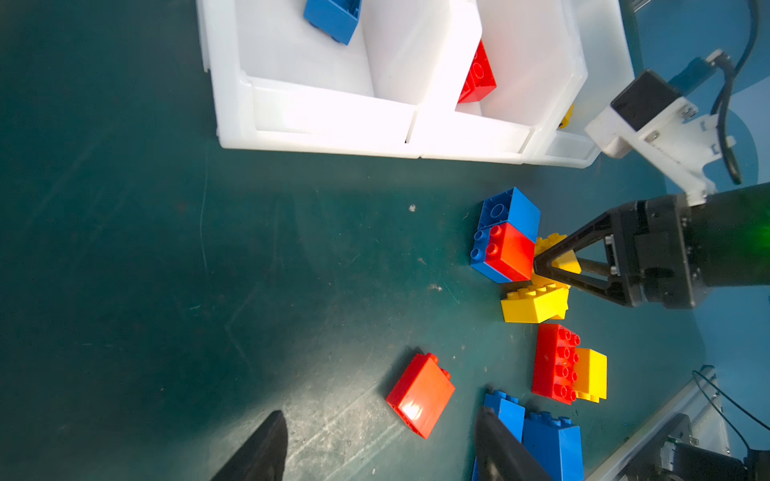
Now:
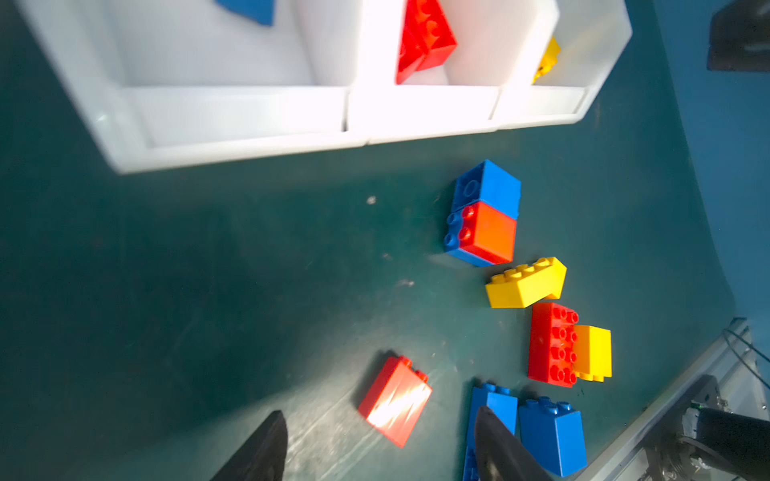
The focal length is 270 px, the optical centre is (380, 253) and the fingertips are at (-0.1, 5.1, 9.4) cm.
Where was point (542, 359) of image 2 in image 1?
[547, 375]
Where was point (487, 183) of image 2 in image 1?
[513, 208]
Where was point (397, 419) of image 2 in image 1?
[423, 412]
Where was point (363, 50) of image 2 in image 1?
[437, 77]
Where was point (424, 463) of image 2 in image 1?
[439, 460]
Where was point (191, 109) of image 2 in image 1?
[294, 102]
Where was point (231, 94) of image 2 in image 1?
[326, 95]
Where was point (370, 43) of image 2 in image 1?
[444, 72]
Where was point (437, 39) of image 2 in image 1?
[481, 79]
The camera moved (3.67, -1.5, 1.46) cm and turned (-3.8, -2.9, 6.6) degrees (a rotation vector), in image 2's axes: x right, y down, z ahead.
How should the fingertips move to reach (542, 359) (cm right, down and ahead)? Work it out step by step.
Same point in image 1: (547, 375)
Lens distortion: small
Without the rotation = (547, 375) rotated by (3.8, 2.9, -6.6) degrees = (574, 337)
Shift in x = 574 - 542 = 32 px
Pixels from centre = 574 - 380 = 194 px
Depth = (focal length · move right - pixels from centre · move ahead) / shift = (270 · 3.67 - 194 · 1.46) / 32 = (990.9 - 283.24) / 32 = 707.66 / 32 = 22.1 cm
Right of the camera ≈ 13.3 cm
Down from the camera ≈ 8.1 cm
From the fingertips = (right, down, depth) - fingertips = (13.3, 8.1, 22.1) - (-0.1, 5.1, 9.4) = (13.4, 3.0, 12.7) cm
Between the fingers? no
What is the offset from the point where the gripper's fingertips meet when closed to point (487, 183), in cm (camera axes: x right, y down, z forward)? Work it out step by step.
Same point in image 1: (513, 208)
Lens distortion: small
Without the rotation = (513, 208) rotated by (3.8, 2.9, -6.6) degrees = (525, 171)
Shift in x = 525 - 487 = 38 px
Pixels from centre = 525 - 380 = 145 px
Depth = (focal length · move right - pixels from centre · move ahead) / shift = (270 · 3.67 - 145 · 1.46) / 38 = (990.9 - 211.7) / 38 = 779.2 / 38 = 20.5 cm
Right of the camera ≈ 8.1 cm
Down from the camera ≈ -5.0 cm
From the fingertips = (right, down, depth) - fingertips = (8.1, -5.0, 20.5) - (-0.1, 5.1, 9.4) = (8.2, -10.1, 11.1) cm
Between the fingers? no
